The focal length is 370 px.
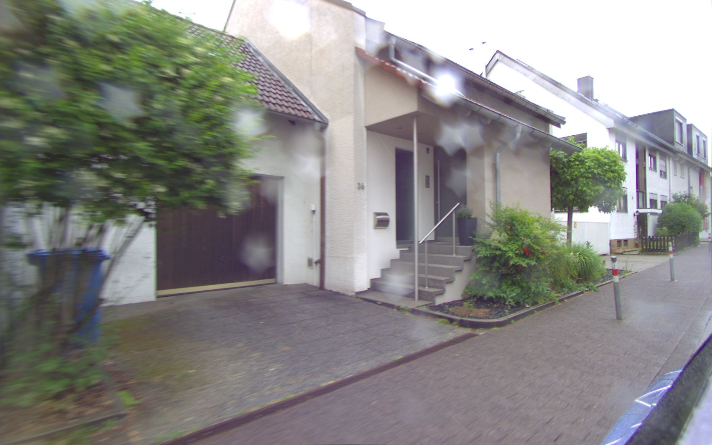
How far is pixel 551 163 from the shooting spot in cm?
1094

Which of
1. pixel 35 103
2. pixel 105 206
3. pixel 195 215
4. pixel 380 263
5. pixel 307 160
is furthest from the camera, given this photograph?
pixel 307 160

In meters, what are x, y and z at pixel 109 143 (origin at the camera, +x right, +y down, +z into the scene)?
(-1.59, -0.47, 2.42)

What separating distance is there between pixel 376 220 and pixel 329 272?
1.43 meters

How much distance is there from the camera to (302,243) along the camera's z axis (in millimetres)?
8405

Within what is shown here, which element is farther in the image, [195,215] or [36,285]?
[195,215]

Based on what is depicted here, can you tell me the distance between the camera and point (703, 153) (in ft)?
109

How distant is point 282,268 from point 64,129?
6120 millimetres

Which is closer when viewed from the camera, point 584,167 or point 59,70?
point 59,70

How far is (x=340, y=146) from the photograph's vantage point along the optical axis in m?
7.47

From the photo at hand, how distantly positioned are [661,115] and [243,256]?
34228 millimetres

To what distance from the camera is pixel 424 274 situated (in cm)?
709

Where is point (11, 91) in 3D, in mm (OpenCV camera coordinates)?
(-2022, -726, 2190)

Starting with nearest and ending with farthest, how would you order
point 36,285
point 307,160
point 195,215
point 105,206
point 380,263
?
point 105,206, point 36,285, point 195,215, point 380,263, point 307,160

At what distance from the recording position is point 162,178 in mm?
2712

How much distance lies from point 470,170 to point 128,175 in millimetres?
6905

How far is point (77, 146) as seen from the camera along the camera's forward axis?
2.35m

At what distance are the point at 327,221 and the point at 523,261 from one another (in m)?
3.80

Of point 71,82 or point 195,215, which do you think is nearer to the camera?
point 71,82

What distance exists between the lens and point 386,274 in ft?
25.2

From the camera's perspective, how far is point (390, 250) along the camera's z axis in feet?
26.1

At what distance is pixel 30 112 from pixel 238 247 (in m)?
5.61

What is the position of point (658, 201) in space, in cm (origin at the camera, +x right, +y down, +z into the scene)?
(2024, -107, 2428)
